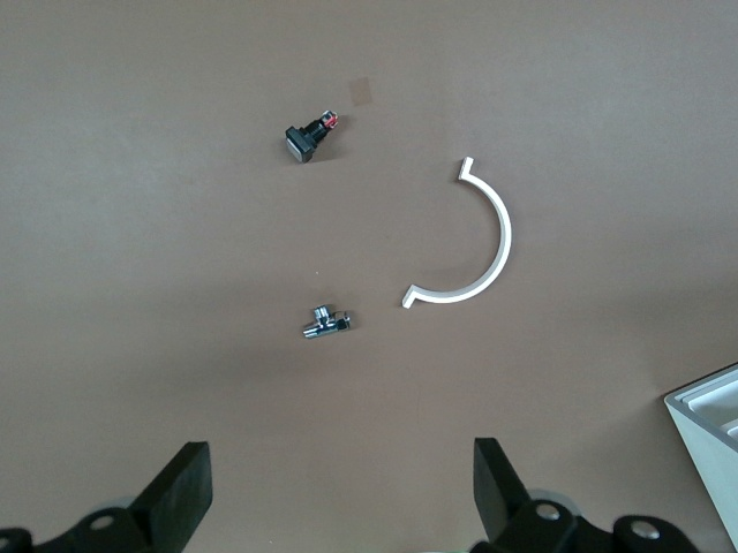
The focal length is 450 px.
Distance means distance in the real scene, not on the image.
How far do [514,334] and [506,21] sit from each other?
0.371 meters

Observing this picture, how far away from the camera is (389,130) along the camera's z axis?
1.739 ft

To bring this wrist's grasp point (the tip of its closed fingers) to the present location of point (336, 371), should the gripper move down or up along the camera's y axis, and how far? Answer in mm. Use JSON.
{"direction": "down", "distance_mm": 57}

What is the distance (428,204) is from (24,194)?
511 mm

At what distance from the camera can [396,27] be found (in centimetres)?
50.8

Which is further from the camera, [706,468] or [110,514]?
[706,468]

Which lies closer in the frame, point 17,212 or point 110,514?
point 110,514

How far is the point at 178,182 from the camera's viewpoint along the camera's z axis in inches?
21.74

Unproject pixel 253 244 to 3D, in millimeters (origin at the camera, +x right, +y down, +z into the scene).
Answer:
(-151, -46, 563)

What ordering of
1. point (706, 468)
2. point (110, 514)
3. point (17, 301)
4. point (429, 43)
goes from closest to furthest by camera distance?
point (110, 514), point (429, 43), point (706, 468), point (17, 301)

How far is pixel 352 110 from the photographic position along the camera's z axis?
0.527 metres

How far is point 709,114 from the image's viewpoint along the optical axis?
512 mm

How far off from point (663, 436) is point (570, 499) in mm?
151

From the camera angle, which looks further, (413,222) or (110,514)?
(413,222)

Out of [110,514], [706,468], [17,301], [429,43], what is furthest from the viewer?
[17,301]

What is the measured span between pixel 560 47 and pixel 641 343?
14.77 inches

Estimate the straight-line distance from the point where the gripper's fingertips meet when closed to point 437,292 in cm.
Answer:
41.3

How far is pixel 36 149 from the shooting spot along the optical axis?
0.551 m

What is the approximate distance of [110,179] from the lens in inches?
21.84

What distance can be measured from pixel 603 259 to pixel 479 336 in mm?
180

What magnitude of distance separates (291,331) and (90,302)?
0.270 meters

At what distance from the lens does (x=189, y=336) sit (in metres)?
0.590

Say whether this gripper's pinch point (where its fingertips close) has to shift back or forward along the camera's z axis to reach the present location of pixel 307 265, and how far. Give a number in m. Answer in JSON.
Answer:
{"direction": "forward", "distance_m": 0.401}

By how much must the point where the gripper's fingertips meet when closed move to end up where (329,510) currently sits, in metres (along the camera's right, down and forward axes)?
(-0.051, 0.264, 0.467)

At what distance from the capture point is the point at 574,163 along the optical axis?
52.8cm

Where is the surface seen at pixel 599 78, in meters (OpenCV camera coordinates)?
(0.261, -0.233, 0.510)

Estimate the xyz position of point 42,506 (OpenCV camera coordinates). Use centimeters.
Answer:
(-48.3, 32.9, 64.9)
